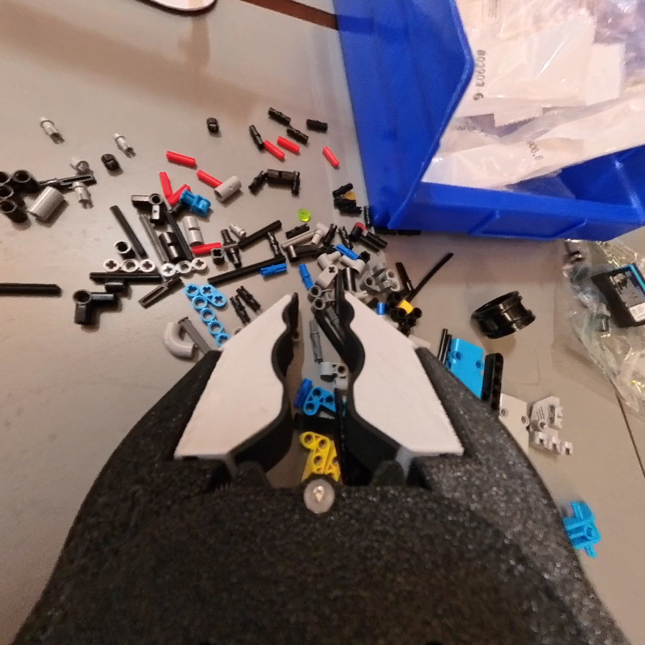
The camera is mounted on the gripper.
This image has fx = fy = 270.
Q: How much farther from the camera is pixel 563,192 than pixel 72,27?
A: 4.9cm
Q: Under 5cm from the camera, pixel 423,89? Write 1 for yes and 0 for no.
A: 0
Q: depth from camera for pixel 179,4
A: 19.4cm
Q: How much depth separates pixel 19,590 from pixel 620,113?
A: 7.7cm
